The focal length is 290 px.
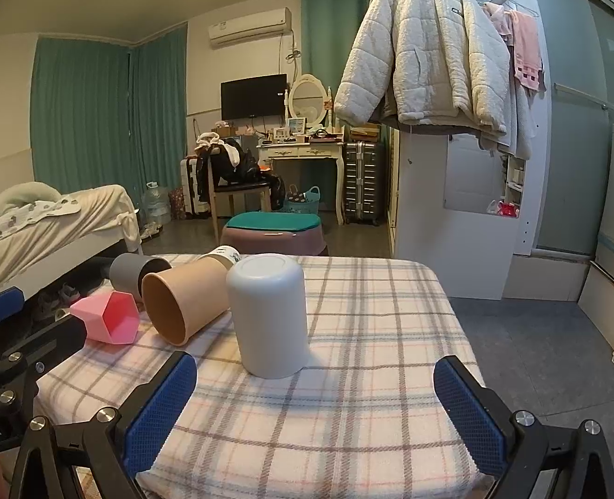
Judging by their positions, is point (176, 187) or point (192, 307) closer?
point (192, 307)

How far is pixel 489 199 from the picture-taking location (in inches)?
46.66

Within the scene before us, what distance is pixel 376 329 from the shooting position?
306mm

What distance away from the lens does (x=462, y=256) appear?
118.6 centimetres

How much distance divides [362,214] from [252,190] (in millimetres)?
978

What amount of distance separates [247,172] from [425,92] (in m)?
1.307

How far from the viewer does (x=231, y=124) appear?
273.3cm

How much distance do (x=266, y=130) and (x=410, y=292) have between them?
2696 millimetres

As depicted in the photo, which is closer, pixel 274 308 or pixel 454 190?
pixel 274 308

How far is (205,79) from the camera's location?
264.8 cm

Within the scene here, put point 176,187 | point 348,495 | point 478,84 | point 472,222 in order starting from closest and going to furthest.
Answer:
point 348,495 < point 478,84 < point 472,222 < point 176,187

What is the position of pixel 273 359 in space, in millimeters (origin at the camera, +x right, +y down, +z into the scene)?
(-30, 96, 238)

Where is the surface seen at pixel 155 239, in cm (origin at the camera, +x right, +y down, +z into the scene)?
(-135.6, -10.6, 230.3)

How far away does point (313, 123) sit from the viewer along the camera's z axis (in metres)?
2.508

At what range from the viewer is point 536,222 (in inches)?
41.71

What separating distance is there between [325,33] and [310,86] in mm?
620

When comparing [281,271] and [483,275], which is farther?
[483,275]

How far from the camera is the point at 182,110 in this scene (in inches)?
112.75

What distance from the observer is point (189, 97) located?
9.126 feet

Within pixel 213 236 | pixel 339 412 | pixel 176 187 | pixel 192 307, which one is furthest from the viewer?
pixel 176 187

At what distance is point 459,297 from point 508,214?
0.484m

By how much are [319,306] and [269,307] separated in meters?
0.147

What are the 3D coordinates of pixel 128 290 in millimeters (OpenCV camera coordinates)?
(-257, 53, 351)
